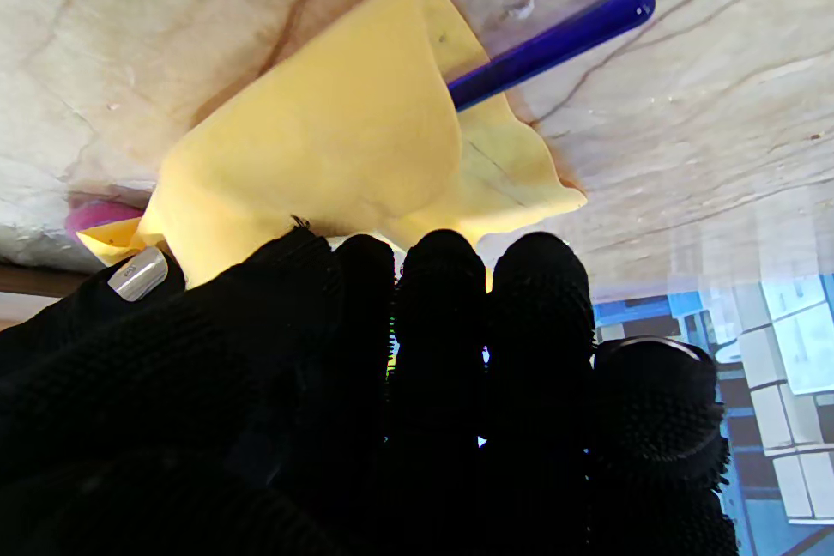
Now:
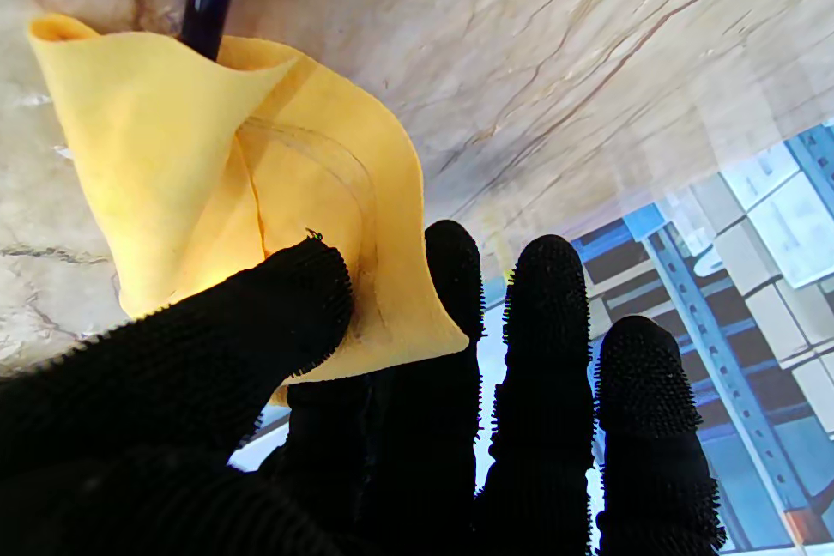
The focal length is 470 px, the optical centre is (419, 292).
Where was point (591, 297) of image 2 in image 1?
hidden
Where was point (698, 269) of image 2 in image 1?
[718, 356]
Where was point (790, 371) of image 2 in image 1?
[772, 459]
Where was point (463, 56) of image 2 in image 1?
[650, 179]
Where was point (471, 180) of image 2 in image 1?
[590, 242]
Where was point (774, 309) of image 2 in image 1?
[772, 406]
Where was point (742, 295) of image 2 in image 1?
[749, 387]
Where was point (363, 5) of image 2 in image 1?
[622, 148]
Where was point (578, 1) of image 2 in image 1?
[735, 170]
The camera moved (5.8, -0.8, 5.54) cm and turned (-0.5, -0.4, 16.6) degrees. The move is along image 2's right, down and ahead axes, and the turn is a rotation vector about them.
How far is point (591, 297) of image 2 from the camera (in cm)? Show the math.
Same point in image 1: hidden, so can't triangulate
Depth by eye: about 36.6 cm
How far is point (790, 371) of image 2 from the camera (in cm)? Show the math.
Same point in image 1: (772, 459)
Lens distortion: small
With the camera's turn undone = (772, 459) rotated by (0.5, 0.4, -16.6) degrees = (809, 347)
Parallax in y = 347 - 371 = -24 px
Pixels from centre = 347 - 292 = 55 px
Depth = (focal length * move down - pixels from centre * move ahead) / parallax = (470 * (-0.8) - 55 * 5.54) / (-24) = (-376 - 304.7) / (-24) = -680.7 / (-24) = 28.4 cm
